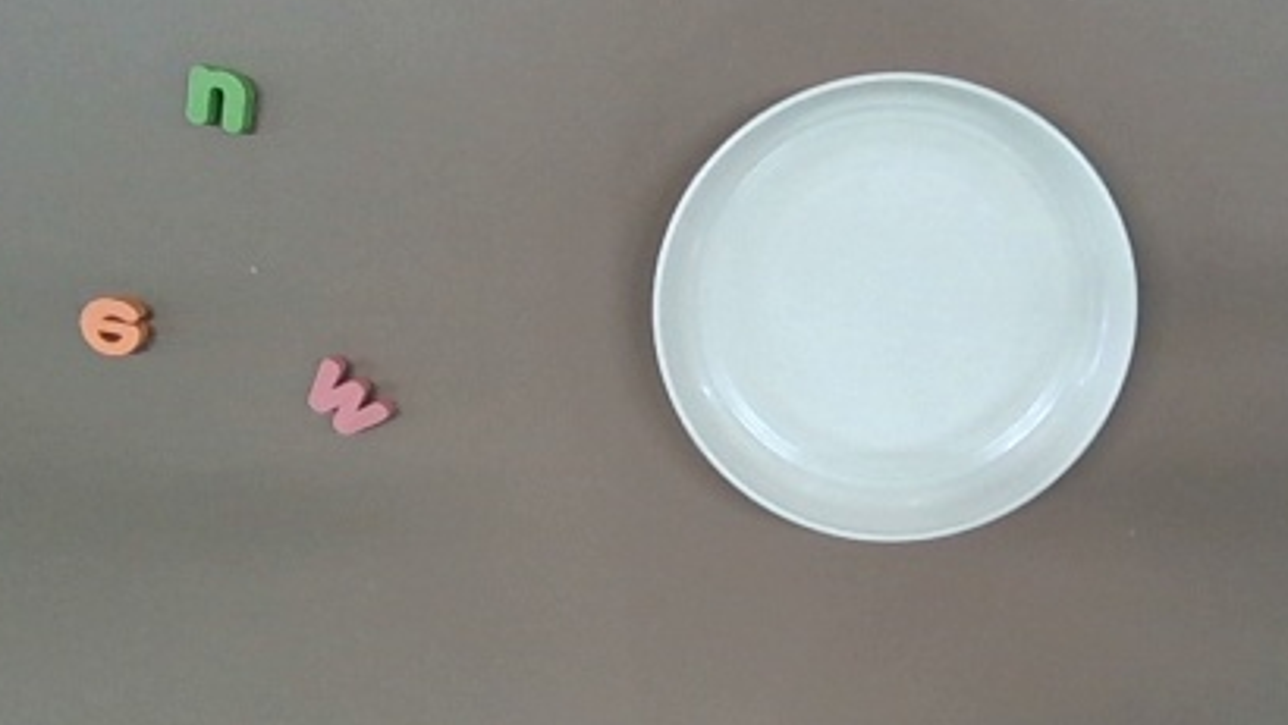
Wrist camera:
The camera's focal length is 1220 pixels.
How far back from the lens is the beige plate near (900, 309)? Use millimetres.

Somewhere near 520 millimetres.

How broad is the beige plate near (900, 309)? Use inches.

Close to 7.9 inches.

